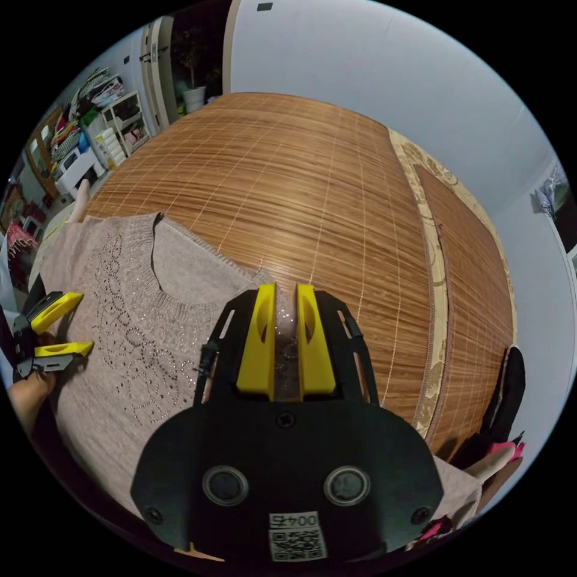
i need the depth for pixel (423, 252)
approximately 259 mm
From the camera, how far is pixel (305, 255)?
approximately 219 mm
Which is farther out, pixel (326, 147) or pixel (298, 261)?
pixel (326, 147)
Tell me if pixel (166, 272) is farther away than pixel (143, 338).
yes
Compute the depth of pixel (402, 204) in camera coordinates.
approximately 292 mm
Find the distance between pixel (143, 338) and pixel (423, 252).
approximately 470 mm
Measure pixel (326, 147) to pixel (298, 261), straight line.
approximately 349 mm
